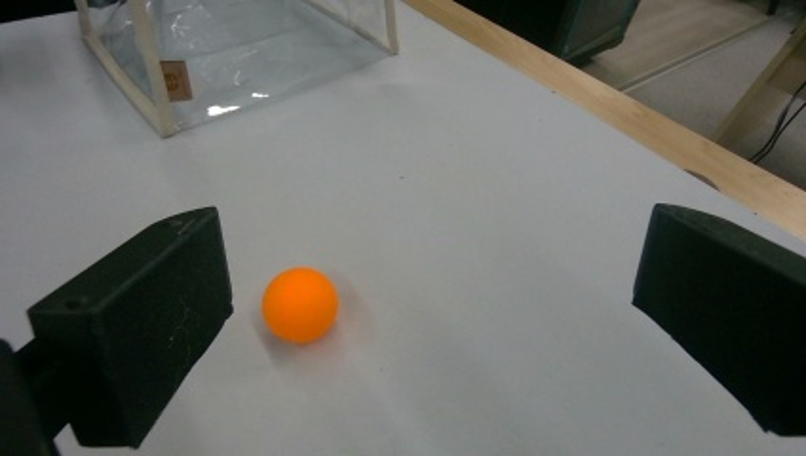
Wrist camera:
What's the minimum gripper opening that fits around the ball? 4.0 cm
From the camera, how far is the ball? 20.8 cm
